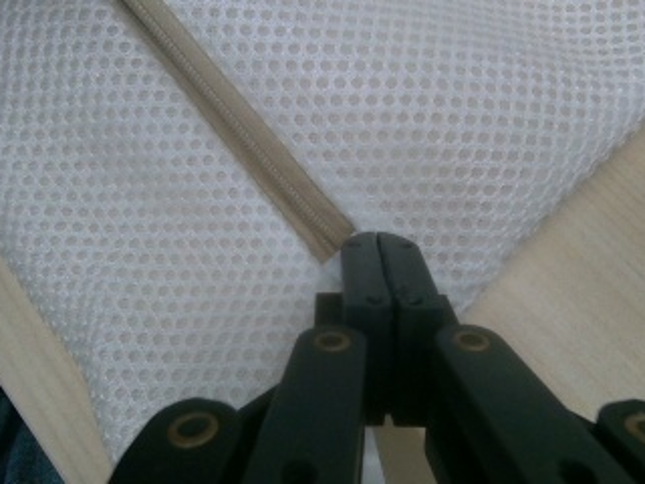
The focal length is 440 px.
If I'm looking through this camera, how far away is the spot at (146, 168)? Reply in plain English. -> The spot at (146, 168) is at a depth of 10.0 centimetres.
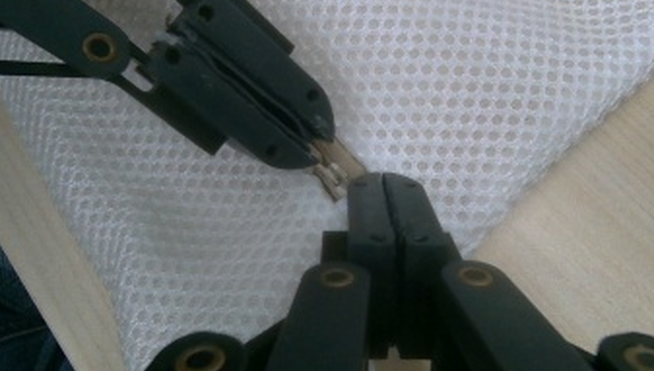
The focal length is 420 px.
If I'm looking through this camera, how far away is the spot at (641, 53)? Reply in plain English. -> The spot at (641, 53) is at a depth of 10.7 centimetres.
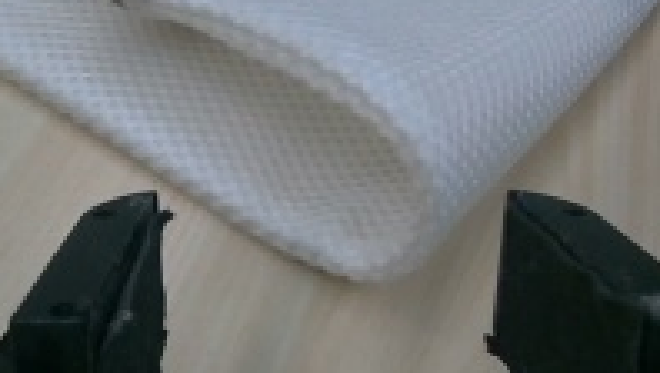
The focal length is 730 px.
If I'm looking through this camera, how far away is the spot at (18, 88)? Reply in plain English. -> The spot at (18, 88) is at a depth of 18.5 centimetres.
